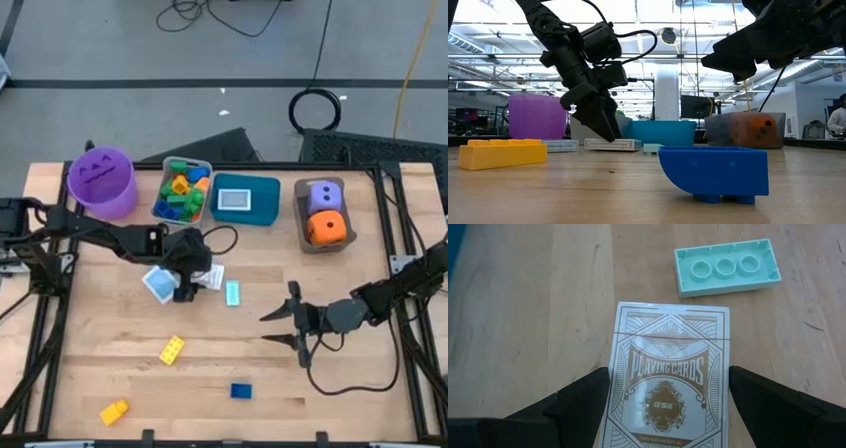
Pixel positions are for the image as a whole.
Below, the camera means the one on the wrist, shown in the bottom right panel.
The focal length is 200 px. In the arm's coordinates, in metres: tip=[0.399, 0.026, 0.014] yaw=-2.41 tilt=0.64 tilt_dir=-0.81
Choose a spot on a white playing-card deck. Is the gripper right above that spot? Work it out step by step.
White playing-card deck: pixel (667, 379)
Spot straight below the gripper: (667, 373)
Error right in the picture ≈ 0.000 m
Error up in the picture ≈ -0.003 m
Picture right, in the arm's axes = (cos(yaw), sin(yaw)) = (cos(-2.41), sin(-2.41)) = (-0.744, -0.668)
Picture up, in the arm's axes = (-sin(yaw), cos(yaw)) = (0.668, -0.744)
Move = error right × picture right + error up × picture up = 0.000 × (-0.744, -0.668) + (-0.003) × (0.668, -0.744) = (-0.002, 0.002) m
New position = tip + move = (0.399, 0.026) + (-0.002, 0.002) = (0.397, 0.028) m
Length of the move = √((-0.002)² + 0.002²) = 0.003 m
Lined up (within 0.02 m)? 0.003 < 0.02, so yes
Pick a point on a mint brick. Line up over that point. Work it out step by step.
Mint brick: pixel (728, 267)
Spot straight below the gripper: (667, 373)
Error right in the picture ≈ 0.044 m
Error up in the picture ≈ 0.070 m
Picture right, in the arm's axes = (cos(yaw), sin(yaw)) = (cos(-2.41), sin(-2.41)) = (-0.744, -0.668)
Picture up, in the arm's axes = (-sin(yaw), cos(yaw)) = (0.668, -0.744)
Move = error right × picture right + error up × picture up = 0.044 × (-0.744, -0.668) + 0.070 × (0.668, -0.744) = (0.014, -0.081) m
New position = tip + move = (0.399, 0.026) + (0.014, -0.081) = (0.413, -0.055) m
Length of the move = √(0.014² + (-0.081)²) = 0.082 m
Lined up before the move (within 0.02 m)? 0.082 ≥ 0.02, so no
